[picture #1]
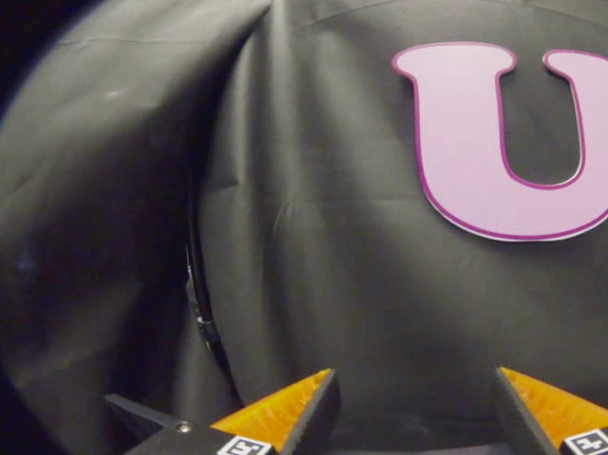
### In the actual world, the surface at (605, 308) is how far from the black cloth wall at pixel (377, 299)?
approx. 11.8 inches

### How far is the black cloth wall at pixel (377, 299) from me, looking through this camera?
approx. 13.3 inches

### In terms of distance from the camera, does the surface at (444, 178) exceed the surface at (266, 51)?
no

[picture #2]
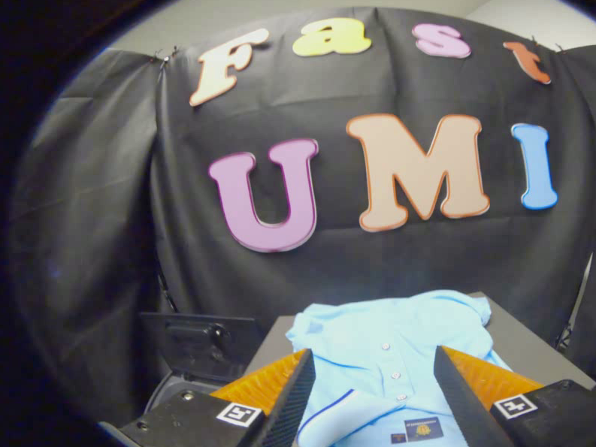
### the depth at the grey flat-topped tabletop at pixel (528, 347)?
approx. 5.7 inches

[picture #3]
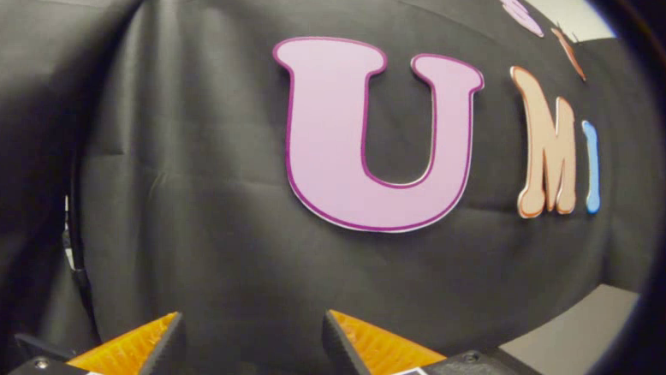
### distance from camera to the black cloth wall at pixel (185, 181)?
approx. 13.1 inches

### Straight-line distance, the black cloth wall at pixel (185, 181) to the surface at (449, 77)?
approx. 16.3 inches

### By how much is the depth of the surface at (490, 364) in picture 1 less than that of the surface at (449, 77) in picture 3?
3.3 inches

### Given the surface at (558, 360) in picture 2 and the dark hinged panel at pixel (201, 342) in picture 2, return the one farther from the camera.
the dark hinged panel at pixel (201, 342) in picture 2

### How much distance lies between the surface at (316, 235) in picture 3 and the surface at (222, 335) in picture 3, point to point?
approx. 9.0 inches

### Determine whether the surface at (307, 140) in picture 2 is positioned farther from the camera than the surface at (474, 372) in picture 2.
yes

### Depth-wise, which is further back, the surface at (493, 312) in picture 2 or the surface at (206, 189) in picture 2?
the surface at (206, 189) in picture 2

